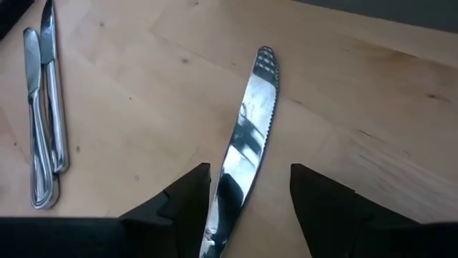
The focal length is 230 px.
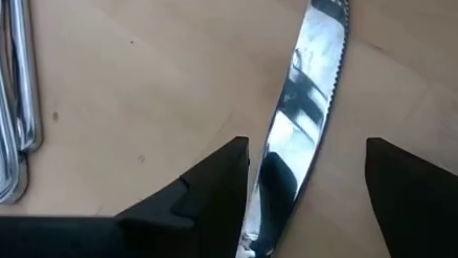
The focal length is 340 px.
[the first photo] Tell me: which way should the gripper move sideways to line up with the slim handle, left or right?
left
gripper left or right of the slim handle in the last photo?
right
